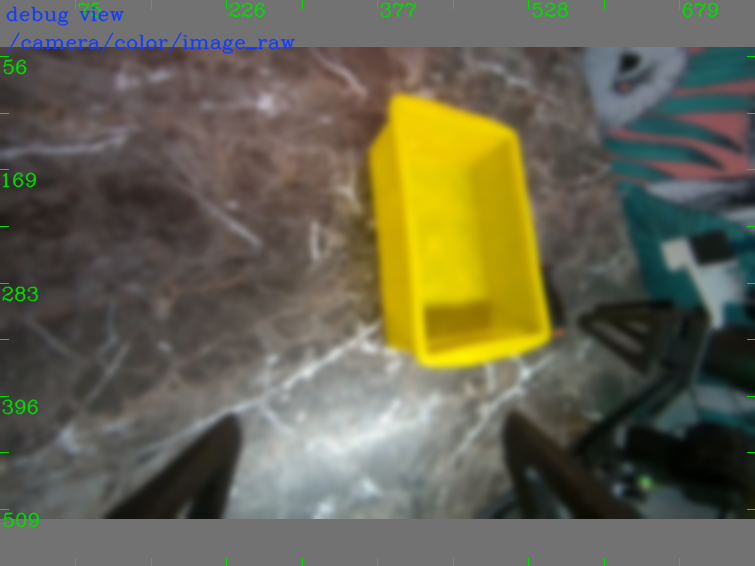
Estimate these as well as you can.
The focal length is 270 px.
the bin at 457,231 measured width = 18.6 centimeters
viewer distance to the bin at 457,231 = 35.9 centimeters
